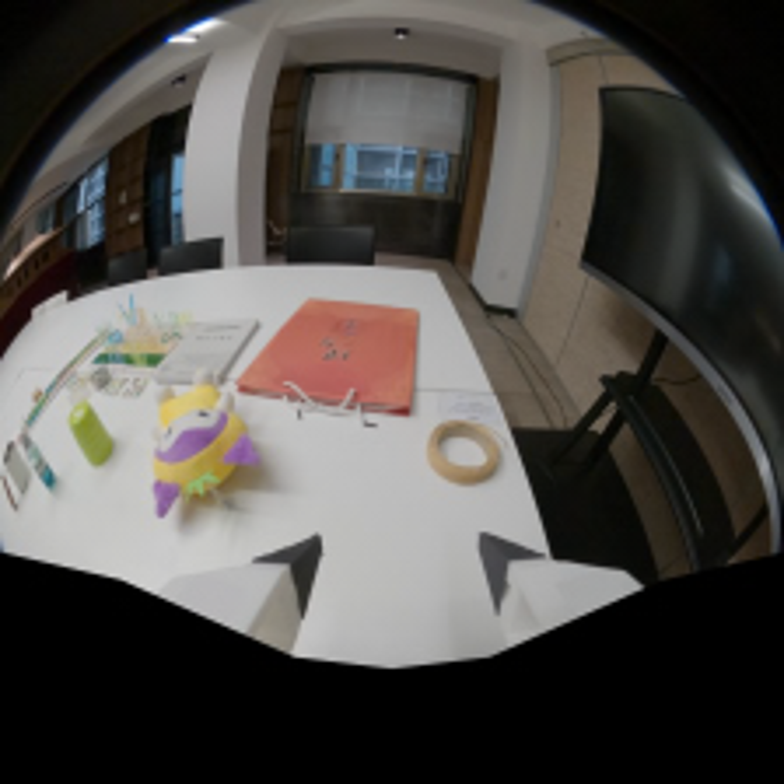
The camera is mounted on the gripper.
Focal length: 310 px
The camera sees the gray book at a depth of 55cm.
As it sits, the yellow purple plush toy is 9cm tall.
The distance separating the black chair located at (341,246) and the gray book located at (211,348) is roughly 115cm.
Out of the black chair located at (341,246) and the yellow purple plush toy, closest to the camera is the yellow purple plush toy.
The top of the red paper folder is 2cm above the work surface.
